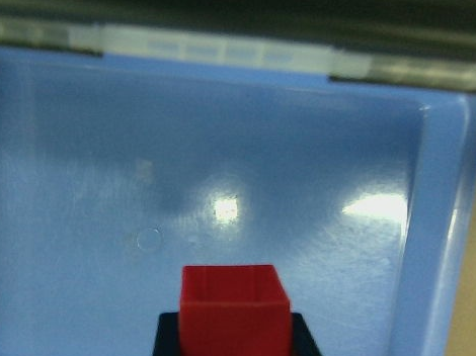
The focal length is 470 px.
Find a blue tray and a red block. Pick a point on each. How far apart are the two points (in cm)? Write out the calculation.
Blue tray: at (78, 175), depth ≈ 30.3 cm
Red block: at (235, 308), depth ≈ 13.5 cm
Gap in the image plane ≈ 9.6 cm
Depth gap = 30.3 − 13.5 = 16.8 cm
Total distance = √(gap in the image plane² + depth gap²) = √(9.6² + 16.8²) = 19.3 cm
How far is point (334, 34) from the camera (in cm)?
12.7
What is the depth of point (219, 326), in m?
0.134
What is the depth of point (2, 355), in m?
0.320
